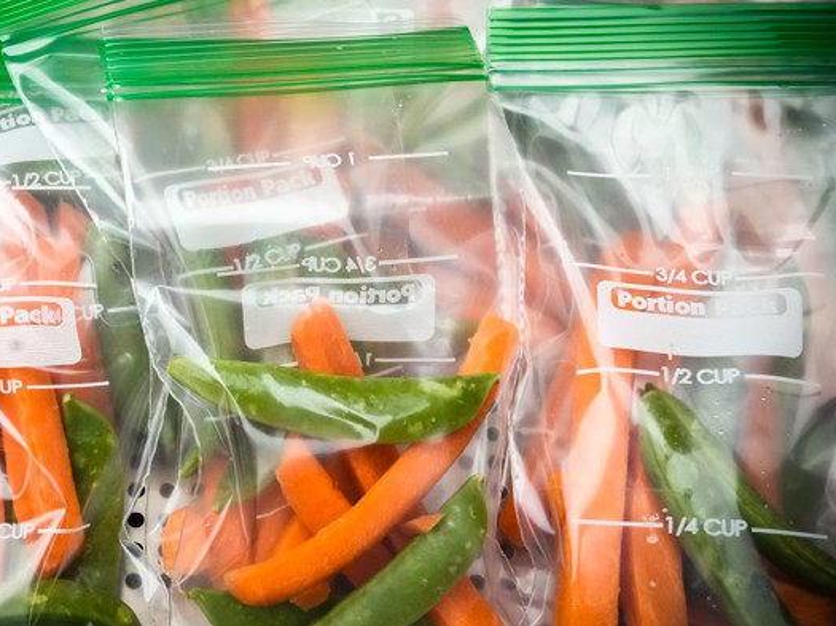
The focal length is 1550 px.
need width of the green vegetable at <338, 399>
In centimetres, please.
1.5 cm
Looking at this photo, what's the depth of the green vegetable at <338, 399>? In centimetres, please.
38.7 cm
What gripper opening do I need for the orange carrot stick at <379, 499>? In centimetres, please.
1.1 cm
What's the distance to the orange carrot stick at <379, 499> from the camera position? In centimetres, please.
38.1 cm
